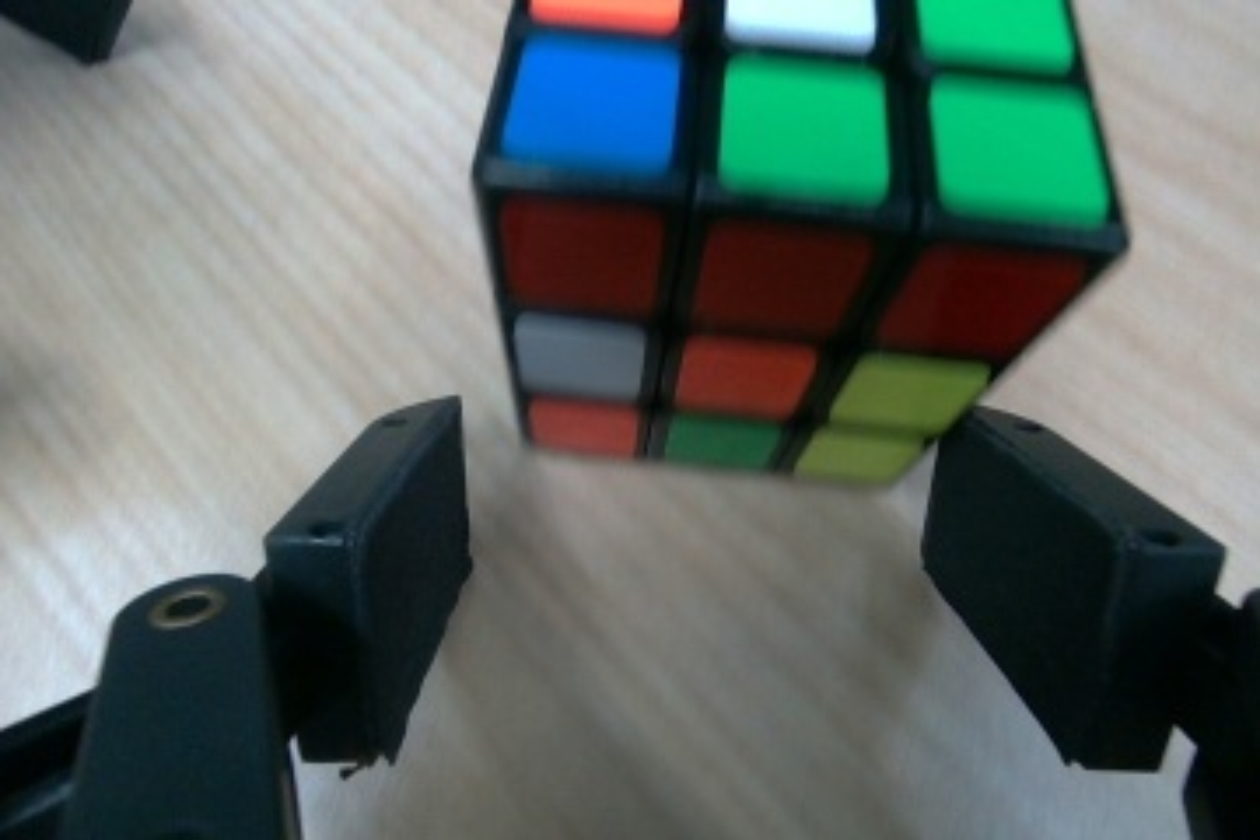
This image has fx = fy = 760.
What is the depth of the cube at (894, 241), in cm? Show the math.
Physical size: about 5.4 cm
Edge pixels: (488, 241), (1125, 241)
Size in pixels = 1125 - 488 = 637 px
Depth = focal length * physical size / size in pixels = 760 * 5.4 / 637 = 6.4 cm
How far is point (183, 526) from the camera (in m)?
0.106
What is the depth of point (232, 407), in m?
0.114
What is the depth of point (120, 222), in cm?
12.9
